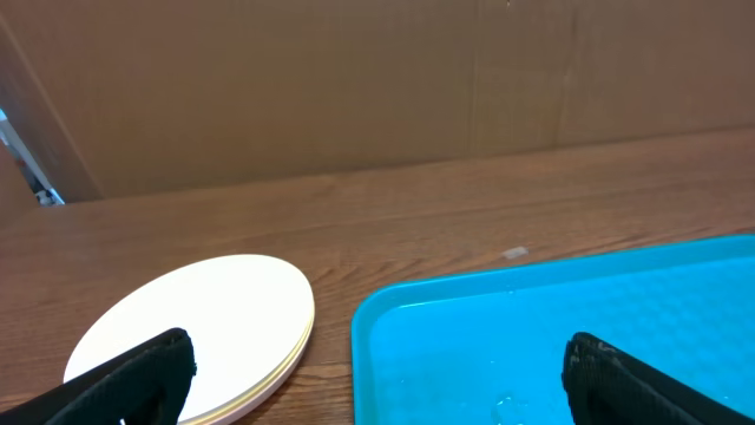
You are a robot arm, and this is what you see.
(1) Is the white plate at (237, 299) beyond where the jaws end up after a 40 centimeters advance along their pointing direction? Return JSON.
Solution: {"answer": false}
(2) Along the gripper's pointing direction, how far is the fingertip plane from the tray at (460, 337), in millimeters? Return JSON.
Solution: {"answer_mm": 160}
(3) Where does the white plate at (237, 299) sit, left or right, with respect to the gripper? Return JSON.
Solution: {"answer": "left"}
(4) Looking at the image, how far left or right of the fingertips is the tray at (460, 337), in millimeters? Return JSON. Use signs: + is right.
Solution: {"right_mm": 65}
